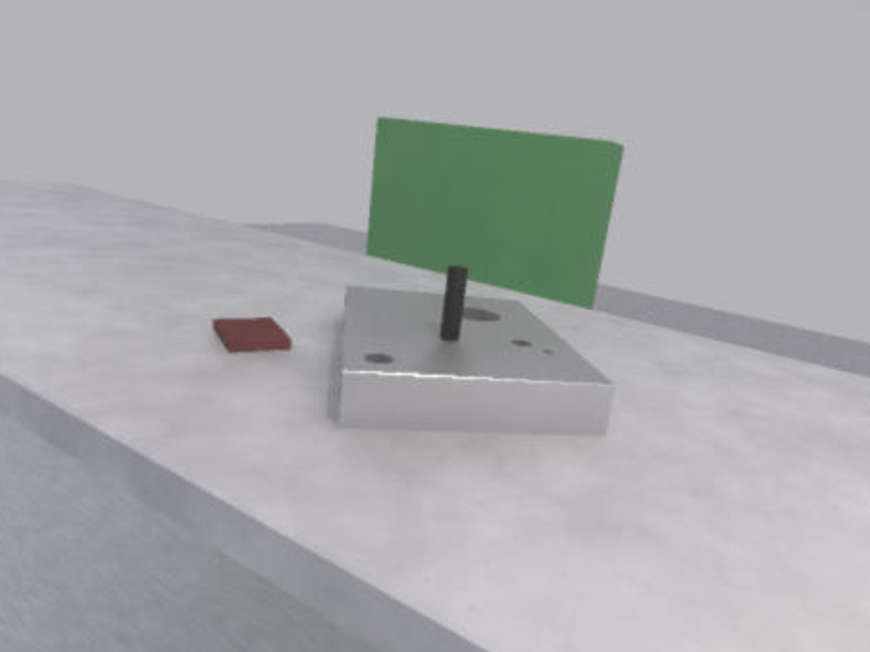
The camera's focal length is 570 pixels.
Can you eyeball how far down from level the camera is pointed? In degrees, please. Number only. 15
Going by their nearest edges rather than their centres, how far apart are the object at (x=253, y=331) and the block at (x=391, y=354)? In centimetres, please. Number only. 3.7
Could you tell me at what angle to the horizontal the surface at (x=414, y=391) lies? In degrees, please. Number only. 90
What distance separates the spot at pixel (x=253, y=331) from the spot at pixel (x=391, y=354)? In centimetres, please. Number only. 14.6
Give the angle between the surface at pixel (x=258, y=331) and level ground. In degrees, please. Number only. 2
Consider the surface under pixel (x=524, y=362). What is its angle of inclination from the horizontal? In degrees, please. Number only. 0
